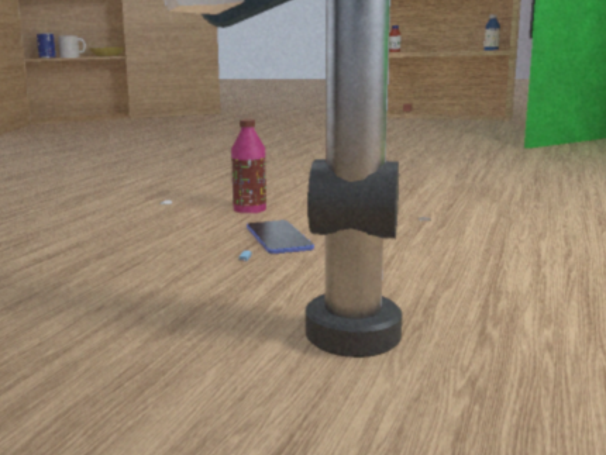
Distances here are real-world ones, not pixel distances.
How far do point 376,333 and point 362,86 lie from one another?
0.25 meters

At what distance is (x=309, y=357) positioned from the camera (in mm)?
668

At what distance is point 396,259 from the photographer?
96.2 cm

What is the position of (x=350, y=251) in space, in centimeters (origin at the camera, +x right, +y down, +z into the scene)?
(4.8, 2.4, 65.5)

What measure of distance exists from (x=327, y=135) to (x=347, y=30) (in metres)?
0.11

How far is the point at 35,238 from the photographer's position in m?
1.06

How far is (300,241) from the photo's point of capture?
1.02m

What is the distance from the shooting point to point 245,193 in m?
1.21

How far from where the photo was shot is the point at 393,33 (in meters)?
2.75

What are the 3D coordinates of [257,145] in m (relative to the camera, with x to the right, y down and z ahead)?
(-0.087, -0.156, 1.191)

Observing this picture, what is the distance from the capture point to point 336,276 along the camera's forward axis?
0.67 meters

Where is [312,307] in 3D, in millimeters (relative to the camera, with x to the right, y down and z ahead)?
(10, 88, 703)

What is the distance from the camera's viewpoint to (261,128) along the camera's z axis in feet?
7.97

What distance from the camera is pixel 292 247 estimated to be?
993mm
